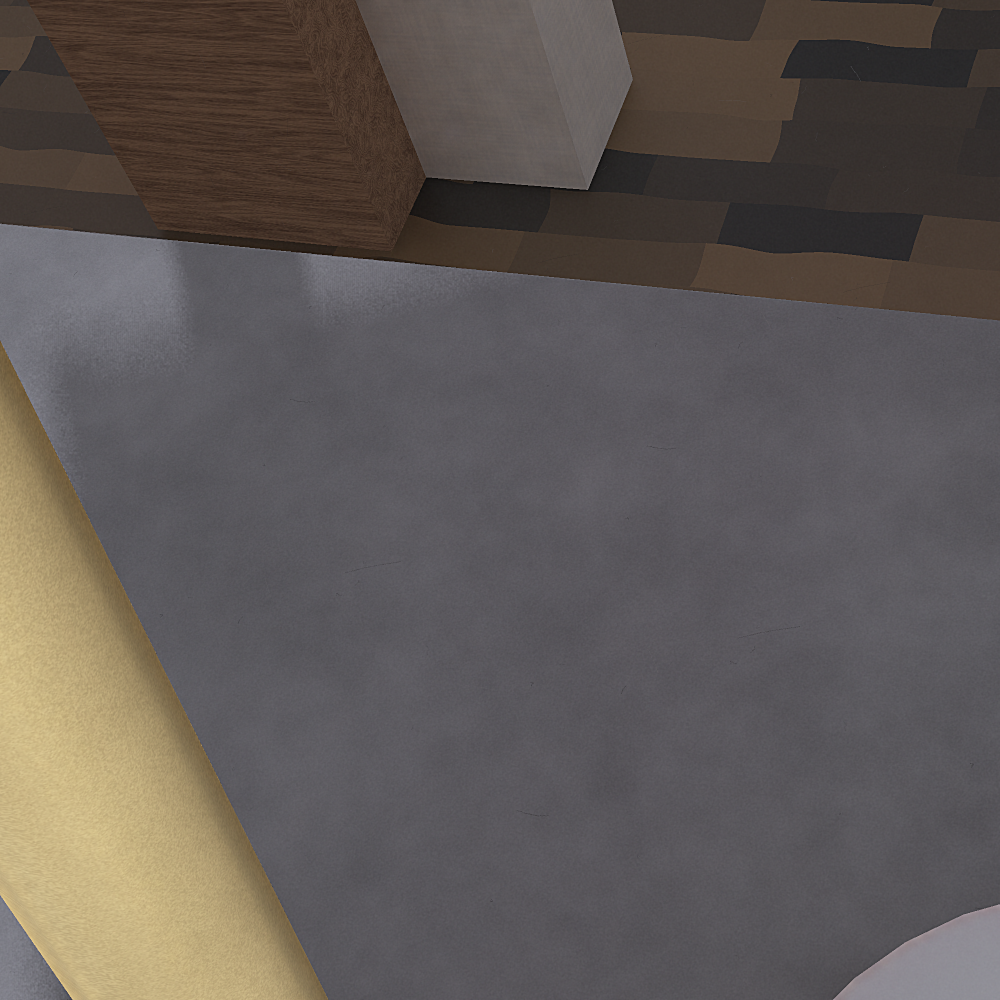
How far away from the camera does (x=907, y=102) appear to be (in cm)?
201.7

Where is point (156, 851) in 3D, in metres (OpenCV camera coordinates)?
(-0.054, 0.055, 0.306)

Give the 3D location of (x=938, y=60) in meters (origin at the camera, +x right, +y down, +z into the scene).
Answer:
(0.458, -0.459, 2.040)

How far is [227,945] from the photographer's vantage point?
1.085 ft

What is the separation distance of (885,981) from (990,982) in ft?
0.099

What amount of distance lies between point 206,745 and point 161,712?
0.409 m

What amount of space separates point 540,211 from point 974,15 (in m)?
0.503

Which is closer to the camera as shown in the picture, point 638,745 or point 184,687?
point 638,745

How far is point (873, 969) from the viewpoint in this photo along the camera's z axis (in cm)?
57.1

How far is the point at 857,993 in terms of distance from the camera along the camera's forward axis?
569 millimetres

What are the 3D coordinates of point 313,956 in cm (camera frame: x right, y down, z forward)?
(-6.1, 15.0, 64.2)

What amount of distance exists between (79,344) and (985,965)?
46.3cm

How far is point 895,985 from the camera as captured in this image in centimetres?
56.9

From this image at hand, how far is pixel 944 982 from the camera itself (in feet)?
1.865

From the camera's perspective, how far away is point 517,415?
0.752 meters

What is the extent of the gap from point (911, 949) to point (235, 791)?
0.799 feet

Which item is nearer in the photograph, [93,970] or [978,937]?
[93,970]

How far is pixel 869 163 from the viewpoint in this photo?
1.982m

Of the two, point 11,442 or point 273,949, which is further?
point 273,949

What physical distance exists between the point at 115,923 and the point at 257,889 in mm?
33

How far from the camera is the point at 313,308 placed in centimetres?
81.2

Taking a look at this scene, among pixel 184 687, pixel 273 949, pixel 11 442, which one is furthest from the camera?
pixel 184 687

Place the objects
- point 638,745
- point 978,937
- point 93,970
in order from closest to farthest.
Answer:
point 93,970
point 978,937
point 638,745
